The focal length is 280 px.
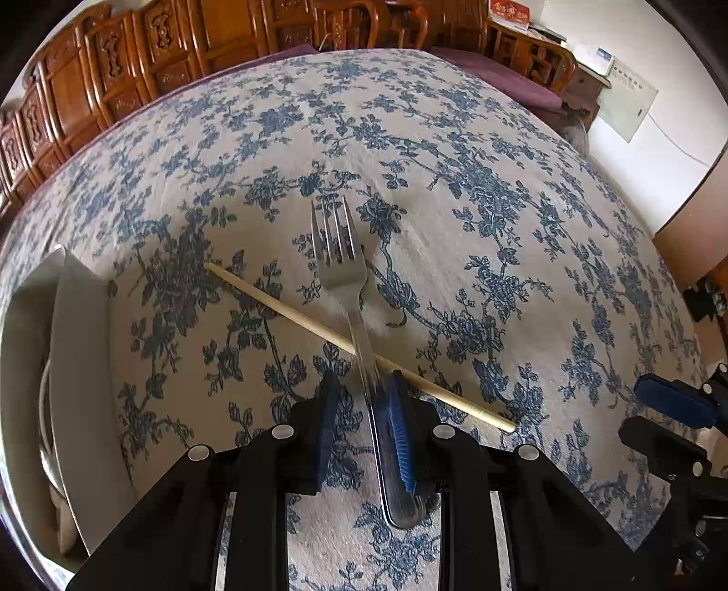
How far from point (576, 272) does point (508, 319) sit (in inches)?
3.39

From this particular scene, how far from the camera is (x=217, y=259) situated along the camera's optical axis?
15.8 centimetres

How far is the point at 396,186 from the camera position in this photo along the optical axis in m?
0.187

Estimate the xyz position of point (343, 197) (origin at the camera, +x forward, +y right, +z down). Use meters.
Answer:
(0.180, -0.014, -0.076)

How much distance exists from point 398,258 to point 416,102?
9.21 inches

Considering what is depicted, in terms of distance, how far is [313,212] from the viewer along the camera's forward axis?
0.174 metres

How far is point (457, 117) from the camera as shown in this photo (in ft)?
0.803

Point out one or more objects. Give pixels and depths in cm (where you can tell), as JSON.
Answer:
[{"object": "steel fork", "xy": [340, 268], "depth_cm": 15.6}, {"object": "single wooden chopstick", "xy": [291, 314], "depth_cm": 14.3}, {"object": "white tray", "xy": [78, 364]}]

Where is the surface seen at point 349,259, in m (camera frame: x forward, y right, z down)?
(0.159, -0.008, -0.028)

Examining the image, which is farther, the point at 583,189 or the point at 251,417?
the point at 583,189

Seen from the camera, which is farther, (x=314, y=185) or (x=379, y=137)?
(x=379, y=137)

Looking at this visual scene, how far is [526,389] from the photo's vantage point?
13.0 cm

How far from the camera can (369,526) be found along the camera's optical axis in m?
0.101

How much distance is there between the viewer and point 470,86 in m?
0.306

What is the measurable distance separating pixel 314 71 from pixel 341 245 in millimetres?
355

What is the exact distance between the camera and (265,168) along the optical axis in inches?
7.64

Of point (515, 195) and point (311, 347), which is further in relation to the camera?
point (515, 195)

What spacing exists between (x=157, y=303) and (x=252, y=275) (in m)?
0.070
